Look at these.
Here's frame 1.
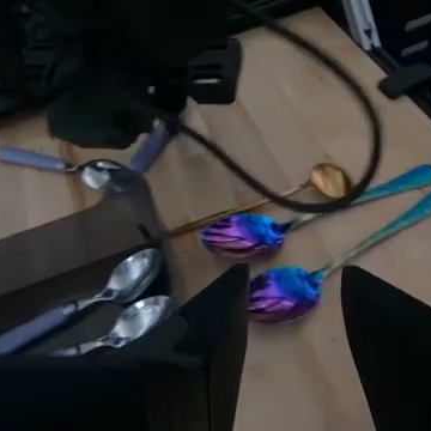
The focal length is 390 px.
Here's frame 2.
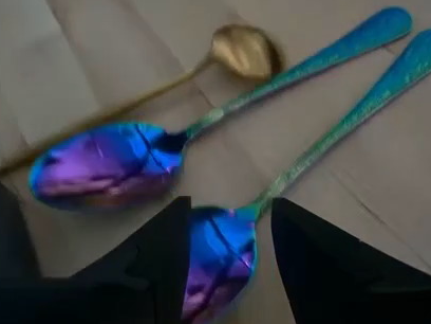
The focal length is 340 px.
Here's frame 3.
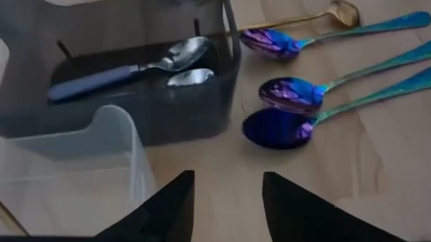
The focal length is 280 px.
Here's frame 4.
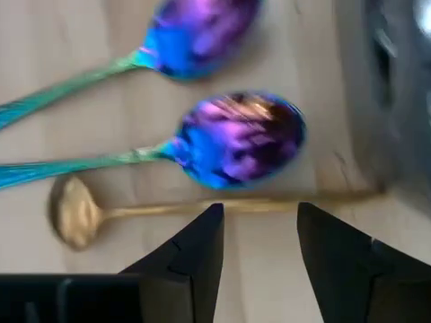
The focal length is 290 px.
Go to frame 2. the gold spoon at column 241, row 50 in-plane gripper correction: 0.3 inches to the right, 1.8 inches up
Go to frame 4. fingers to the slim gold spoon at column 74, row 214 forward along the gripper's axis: 1.2 inches
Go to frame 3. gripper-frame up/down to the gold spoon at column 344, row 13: 3.2 inches up
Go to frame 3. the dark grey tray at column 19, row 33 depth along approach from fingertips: 6.6 inches
